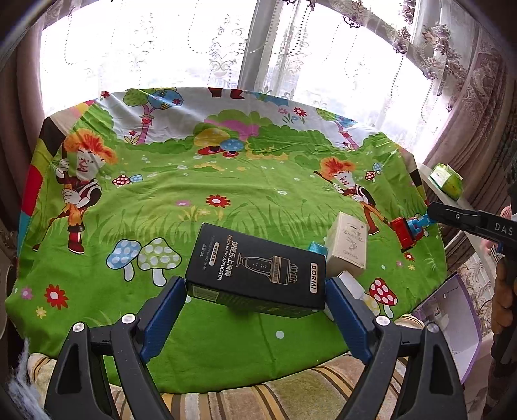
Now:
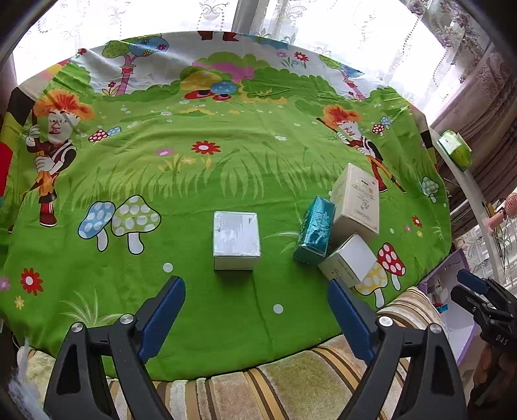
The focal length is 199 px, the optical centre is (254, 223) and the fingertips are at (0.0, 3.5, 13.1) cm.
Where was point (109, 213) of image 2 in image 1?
[135, 250]
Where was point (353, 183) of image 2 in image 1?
[343, 228]
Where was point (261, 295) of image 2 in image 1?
[265, 323]
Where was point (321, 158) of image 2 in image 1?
[317, 209]
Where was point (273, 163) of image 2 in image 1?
[276, 215]
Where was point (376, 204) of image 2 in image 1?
[364, 244]
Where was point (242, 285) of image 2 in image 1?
[249, 315]
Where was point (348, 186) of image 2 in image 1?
[338, 232]
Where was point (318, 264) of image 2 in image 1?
[314, 297]
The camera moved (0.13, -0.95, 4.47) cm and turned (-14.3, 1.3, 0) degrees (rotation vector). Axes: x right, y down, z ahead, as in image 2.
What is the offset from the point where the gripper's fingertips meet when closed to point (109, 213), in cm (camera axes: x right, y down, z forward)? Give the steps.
Match in image 1: (135, 250)
Lens distortion: too large to triangulate
Depth ≈ 17.8 cm
Right of the camera ≈ -16.2 cm
Down from the camera ≈ -1.1 cm
Offset = (right, down, depth) - fingertips = (-16.2, -1.1, 17.8) - (0.0, 3.5, 13.1) = (-16.2, -4.6, 4.7) cm
Between the fingers? no
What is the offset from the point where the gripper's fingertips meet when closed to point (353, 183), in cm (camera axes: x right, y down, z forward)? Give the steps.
Match in image 1: (343, 228)
Lens distortion: too large to triangulate
Depth ≈ 21.4 cm
Right of the camera ≈ 11.8 cm
Down from the camera ≈ -4.8 cm
Offset = (right, down, depth) - fingertips = (11.8, -4.8, 21.4) - (0.0, 3.5, 13.1) = (11.8, -8.3, 8.3) cm
Between the fingers? no
